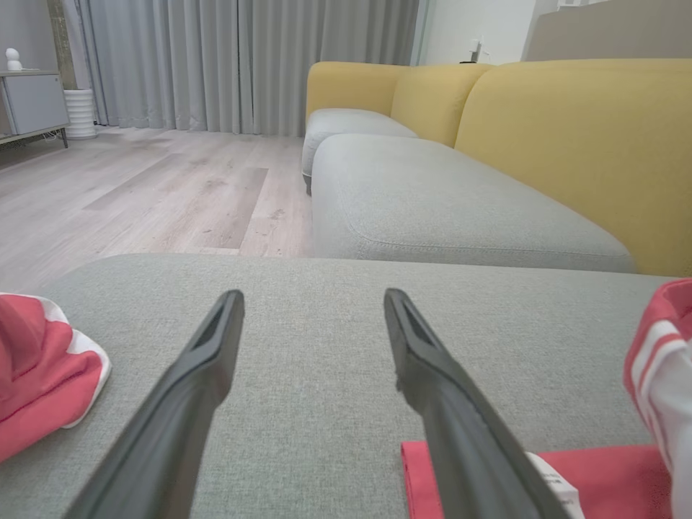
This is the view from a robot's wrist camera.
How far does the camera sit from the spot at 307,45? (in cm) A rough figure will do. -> I'd say 328 cm.
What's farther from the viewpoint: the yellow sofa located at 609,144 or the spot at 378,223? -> The more distant is the yellow sofa located at 609,144.
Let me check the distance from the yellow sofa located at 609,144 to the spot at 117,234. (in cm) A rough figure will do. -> Roughly 151 cm in a straight line.
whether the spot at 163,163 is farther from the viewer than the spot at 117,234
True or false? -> True.
